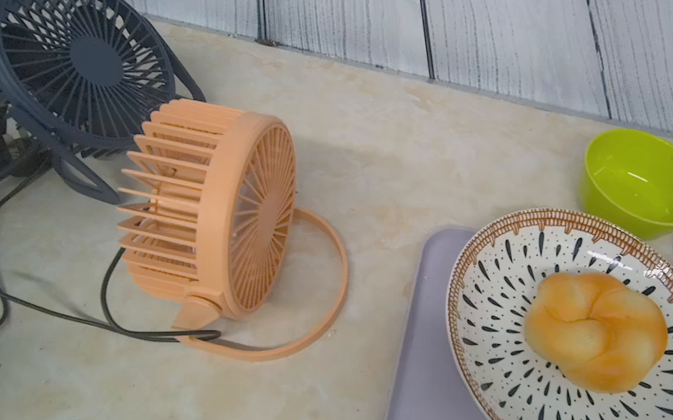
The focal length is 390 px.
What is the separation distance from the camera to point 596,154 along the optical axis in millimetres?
353

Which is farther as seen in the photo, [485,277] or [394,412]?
[485,277]

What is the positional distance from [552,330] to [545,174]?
0.618 feet

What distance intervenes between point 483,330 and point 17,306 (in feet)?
1.184

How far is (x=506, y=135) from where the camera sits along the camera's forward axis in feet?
1.397

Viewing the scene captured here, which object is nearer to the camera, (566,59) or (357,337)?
(357,337)

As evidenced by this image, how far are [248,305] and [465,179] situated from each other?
24.5 centimetres

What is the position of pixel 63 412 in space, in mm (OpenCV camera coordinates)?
(-185, 131, 283)

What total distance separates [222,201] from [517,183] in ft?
0.974

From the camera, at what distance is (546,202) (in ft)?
1.210

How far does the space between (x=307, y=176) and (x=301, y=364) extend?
17.5 centimetres

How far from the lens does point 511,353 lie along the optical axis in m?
0.275

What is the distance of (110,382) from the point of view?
0.293 m

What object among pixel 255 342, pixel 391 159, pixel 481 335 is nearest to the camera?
pixel 481 335

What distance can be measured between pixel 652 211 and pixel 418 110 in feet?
0.850

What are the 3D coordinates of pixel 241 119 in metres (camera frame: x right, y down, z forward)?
(-0.052, -0.046, 0.240)

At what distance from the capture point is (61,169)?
0.405 meters

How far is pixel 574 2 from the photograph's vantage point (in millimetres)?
398

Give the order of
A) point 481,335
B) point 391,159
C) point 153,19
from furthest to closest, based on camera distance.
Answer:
point 153,19 > point 391,159 > point 481,335

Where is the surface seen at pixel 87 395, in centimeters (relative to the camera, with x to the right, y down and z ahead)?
(-17.2, 12.3, 28.9)

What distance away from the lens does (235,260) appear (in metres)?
0.231

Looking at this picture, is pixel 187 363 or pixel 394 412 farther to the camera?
pixel 187 363

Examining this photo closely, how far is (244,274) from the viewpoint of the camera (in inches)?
9.66
